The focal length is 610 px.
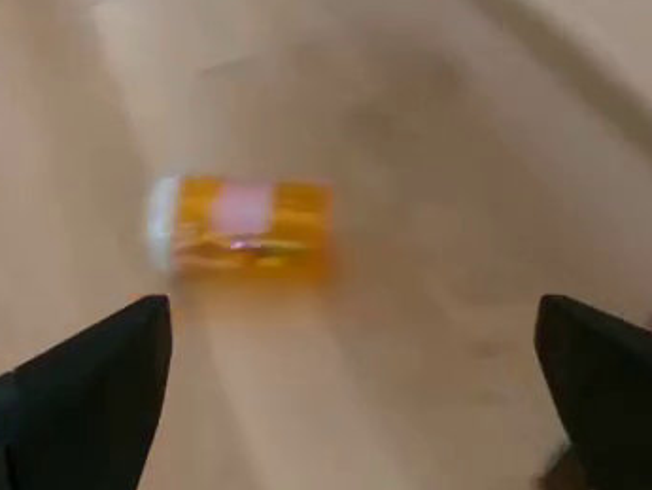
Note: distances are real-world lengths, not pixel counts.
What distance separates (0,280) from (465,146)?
0.758ft

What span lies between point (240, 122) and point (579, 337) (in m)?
0.257

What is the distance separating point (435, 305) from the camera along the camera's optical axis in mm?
259

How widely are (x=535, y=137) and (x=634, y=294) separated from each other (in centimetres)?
9.6

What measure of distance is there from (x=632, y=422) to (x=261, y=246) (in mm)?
179

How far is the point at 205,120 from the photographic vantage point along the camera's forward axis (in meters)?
0.325

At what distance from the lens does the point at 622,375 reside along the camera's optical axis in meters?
0.085

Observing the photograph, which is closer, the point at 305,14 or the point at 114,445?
the point at 114,445

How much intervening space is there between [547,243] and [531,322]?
0.140 ft

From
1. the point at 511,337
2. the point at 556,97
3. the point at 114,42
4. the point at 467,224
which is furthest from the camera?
the point at 114,42

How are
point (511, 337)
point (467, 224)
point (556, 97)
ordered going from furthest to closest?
point (556, 97) → point (467, 224) → point (511, 337)

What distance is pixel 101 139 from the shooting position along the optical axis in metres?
0.318

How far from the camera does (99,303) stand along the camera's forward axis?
0.850 feet

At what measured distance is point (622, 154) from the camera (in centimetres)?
31.0

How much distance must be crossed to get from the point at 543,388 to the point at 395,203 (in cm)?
10.4

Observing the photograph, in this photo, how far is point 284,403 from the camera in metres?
0.235

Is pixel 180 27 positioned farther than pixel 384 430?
Yes

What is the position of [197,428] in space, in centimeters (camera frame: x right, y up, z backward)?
(-4.8, -6.8, -22.8)

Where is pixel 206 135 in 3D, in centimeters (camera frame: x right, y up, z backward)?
(-6.3, 5.8, -31.8)

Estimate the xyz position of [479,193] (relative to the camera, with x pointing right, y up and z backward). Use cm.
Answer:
(7.2, 2.5, -29.4)

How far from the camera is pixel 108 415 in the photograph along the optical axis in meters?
0.078

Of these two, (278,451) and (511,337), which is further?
(511,337)

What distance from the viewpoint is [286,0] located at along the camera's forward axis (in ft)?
1.282
